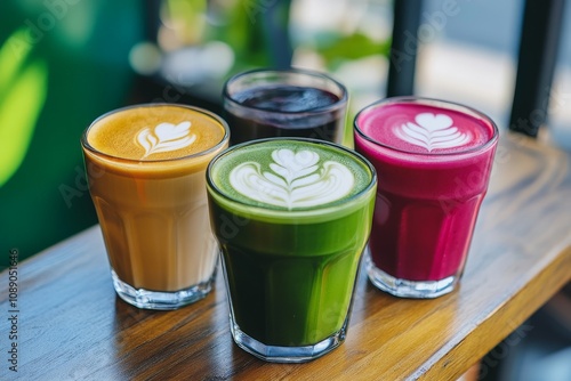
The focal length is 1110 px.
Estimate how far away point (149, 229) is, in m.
0.59
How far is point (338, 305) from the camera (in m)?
0.58
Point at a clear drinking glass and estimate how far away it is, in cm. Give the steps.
Pixel: (291, 241)
Edge pixels: (289, 362), (291, 138)
Apparent size = √((291 − 289)² + (362 − 138)²) = 224 px
True size ≈ 11.3 cm
Distance = focal length × true size / apparent size = 1110 × 11.3 / 224 = 56.0 cm
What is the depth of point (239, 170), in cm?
56.8
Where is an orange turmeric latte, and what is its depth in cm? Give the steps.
Pixel: (155, 200)
Edge pixels: (149, 106), (165, 307)
Apparent size = √((165 − 149)² + (307 − 106)²) = 202 px
True size ≈ 11.0 cm
Distance = focal length × true size / apparent size = 1110 × 11.0 / 202 = 60.4 cm
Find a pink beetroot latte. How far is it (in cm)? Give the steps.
Pixel: (423, 191)
Edge pixels: (416, 296), (429, 99)
Apparent size = √((429 − 416)² + (296 − 99)²) = 197 px
True size ≈ 10.9 cm
Distance = focal length × true size / apparent size = 1110 × 10.9 / 197 = 61.4 cm
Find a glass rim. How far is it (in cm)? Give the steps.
Pixel: (292, 212)
Edge pixels: (208, 178), (375, 180)
Apparent size = √((375 − 208)² + (180 − 178)²) = 167 px
True size ≈ 8.0 cm
Distance = focal length × true size / apparent size = 1110 × 8.0 / 167 = 53.2 cm
